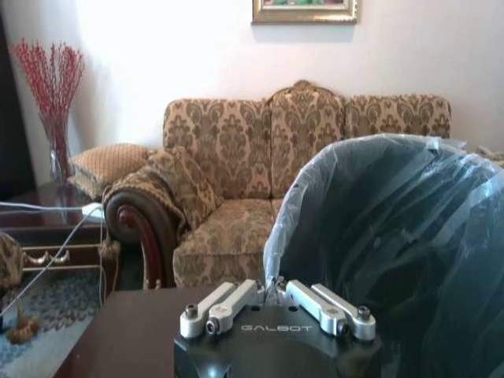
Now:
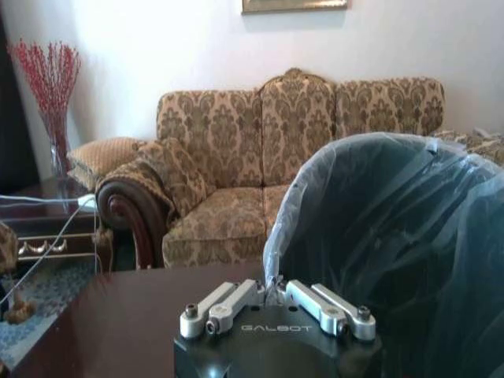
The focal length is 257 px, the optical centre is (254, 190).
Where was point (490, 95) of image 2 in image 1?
[492, 114]
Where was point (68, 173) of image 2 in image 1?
[69, 179]
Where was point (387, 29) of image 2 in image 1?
[395, 46]
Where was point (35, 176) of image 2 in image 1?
[31, 181]
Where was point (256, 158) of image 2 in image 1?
[265, 170]
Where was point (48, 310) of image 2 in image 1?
[45, 325]
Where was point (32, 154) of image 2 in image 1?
[29, 158]
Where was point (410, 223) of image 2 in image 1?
moved
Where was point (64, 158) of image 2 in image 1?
[64, 164]
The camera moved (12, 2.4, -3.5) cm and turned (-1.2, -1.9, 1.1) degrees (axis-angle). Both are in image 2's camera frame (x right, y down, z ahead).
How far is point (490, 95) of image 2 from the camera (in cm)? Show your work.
In image 1: (492, 114)
Lens distortion: small, but non-square pixels can throw off triangulation
Depth by eye ≈ 209.5 cm
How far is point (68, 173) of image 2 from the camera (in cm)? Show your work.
In image 1: (69, 179)
Lens distortion: small
Without the rotation = (69, 179) rotated by (1.2, 1.9, -1.1) degrees = (81, 177)
Disparity in x = 81 - 68 = 13 px
Pixels from centre = 81 - 254 = -173 px
Depth = (focal length * move right - pixels from centre * move ahead) / disparity = (257 * 12 - (-173) * (-3.5)) / 13 = (3084 - 605.5) / 13 = 2478.5 / 13 = 190.7 cm
